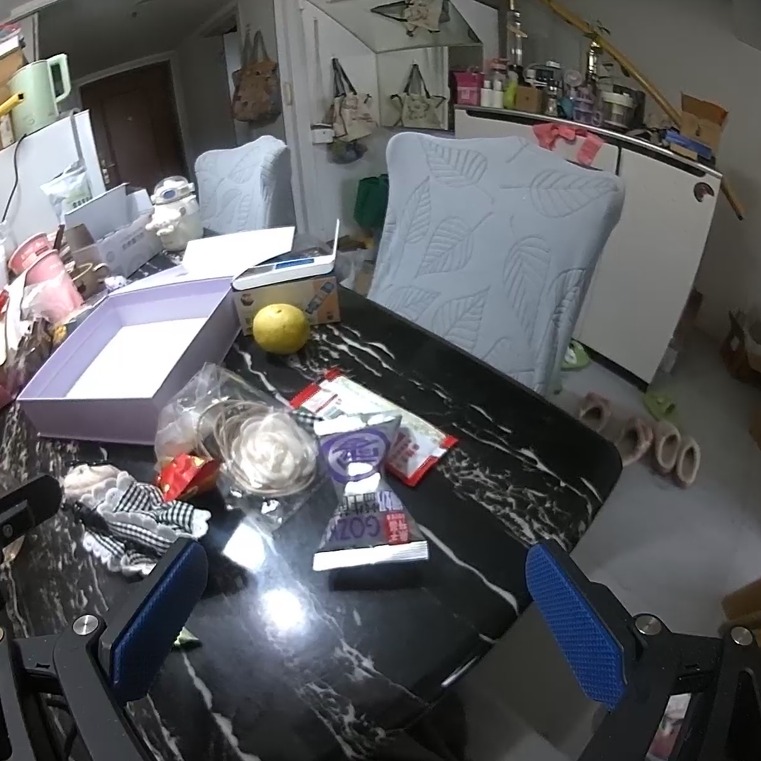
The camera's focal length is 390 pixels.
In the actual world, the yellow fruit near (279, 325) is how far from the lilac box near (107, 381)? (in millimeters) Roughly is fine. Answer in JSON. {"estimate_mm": 232}
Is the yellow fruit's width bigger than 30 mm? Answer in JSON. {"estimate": true}
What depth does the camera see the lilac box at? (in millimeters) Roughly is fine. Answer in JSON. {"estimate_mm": 390}
